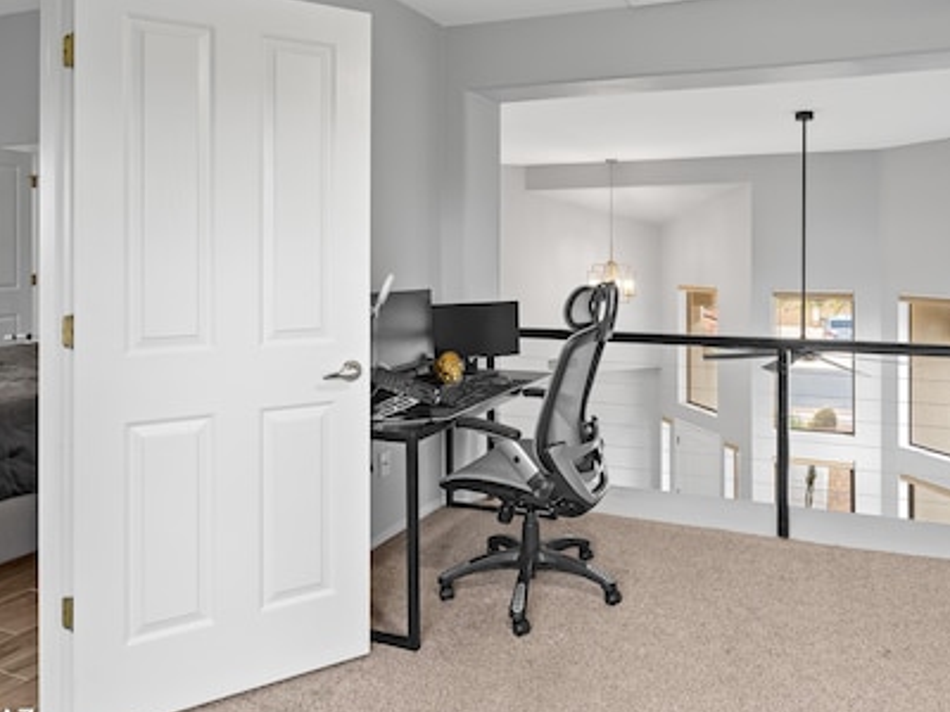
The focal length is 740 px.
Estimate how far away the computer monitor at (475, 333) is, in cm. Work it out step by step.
Opposite edges: (432, 332), (519, 329)
Physical size ≈ 41.9 cm
Apparent size = sqrt((519 - 432)^2 + (332 - 329)^2) = 87 px
Distance = focal length * physical size / apparent size = 740 * 41.9 / 87 = 356.4 cm
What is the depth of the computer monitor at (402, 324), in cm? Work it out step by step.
Opposite edges: (402, 289), (402, 369)
Physical size ≈ 34.2 cm
Apparent size = 369 - 289 = 80 px
Distance = focal length * physical size / apparent size = 740 * 34.2 / 80 = 316.4 cm
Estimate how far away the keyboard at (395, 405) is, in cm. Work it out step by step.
Opposite edges: (371, 413), (419, 400)
Physical size ≈ 17.6 cm
Apparent size = sqrt((419 - 371)^2 + (413 - 400)^2) = 50 px
Distance = focal length * physical size / apparent size = 740 * 17.6 / 50 = 260.5 cm
